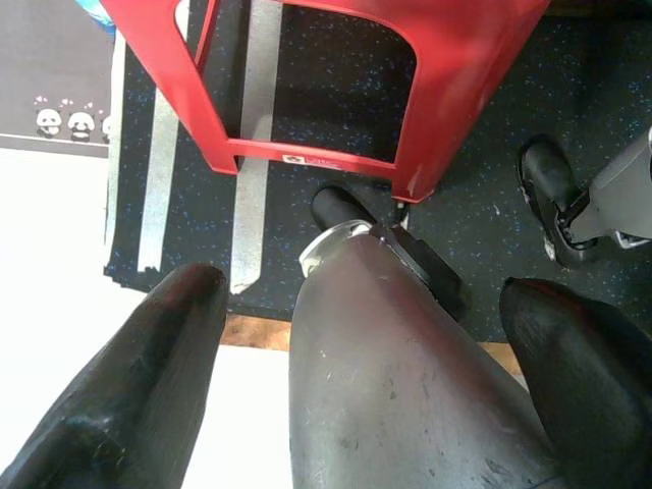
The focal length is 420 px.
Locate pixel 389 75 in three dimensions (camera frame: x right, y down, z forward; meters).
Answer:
(0.087, -0.244, 0.602)

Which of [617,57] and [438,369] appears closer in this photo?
[438,369]

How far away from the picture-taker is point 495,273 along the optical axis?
63.1cm

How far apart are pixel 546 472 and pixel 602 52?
0.699m

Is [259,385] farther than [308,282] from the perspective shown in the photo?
Yes

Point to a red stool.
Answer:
(453,76)

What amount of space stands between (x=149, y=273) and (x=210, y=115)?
32.8 cm

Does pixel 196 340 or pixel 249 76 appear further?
pixel 249 76

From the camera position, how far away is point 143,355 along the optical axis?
0.206 feet

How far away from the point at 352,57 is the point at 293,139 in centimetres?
14.6

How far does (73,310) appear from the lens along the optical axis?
30.92 inches

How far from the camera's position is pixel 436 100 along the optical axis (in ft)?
0.994

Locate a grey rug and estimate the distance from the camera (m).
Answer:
[51, 71], 0.758 m

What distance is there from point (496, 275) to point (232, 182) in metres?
0.422

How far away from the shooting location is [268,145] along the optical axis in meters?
0.470

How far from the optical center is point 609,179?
0.384m

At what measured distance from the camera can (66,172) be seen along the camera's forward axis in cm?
76.1

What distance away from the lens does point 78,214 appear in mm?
769

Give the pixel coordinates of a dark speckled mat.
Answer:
[490,122]

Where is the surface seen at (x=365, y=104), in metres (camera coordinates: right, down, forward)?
(0.051, -0.204, 0.607)
